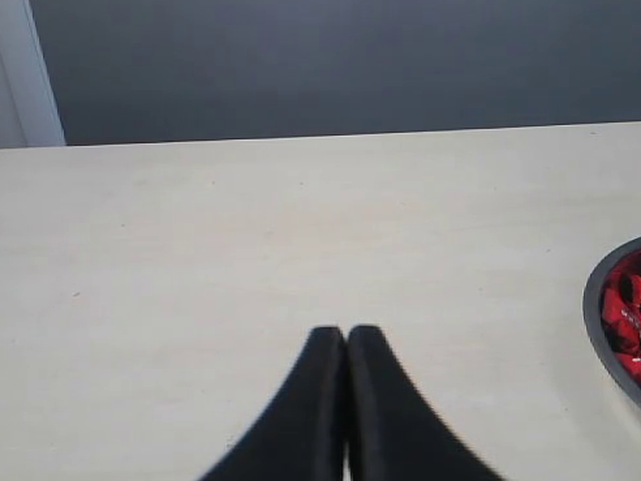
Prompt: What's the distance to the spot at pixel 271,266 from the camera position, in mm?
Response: 500 millimetres.

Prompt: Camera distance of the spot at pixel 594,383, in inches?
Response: 15.3 inches.

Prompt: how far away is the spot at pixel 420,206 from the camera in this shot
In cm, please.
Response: 57.4 centimetres.

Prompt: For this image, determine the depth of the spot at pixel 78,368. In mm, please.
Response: 414 millimetres.

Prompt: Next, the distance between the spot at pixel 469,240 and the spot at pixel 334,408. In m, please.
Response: 0.454 metres.

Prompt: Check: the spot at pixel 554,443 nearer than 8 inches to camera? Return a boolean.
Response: False

